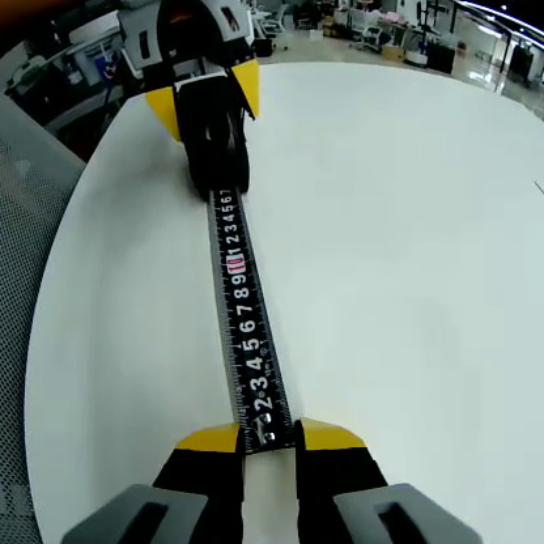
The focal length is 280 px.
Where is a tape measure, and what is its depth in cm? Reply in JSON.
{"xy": [262, 412], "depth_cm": 12.2}
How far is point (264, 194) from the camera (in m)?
0.209
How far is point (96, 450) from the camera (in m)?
0.122
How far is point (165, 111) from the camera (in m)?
0.164
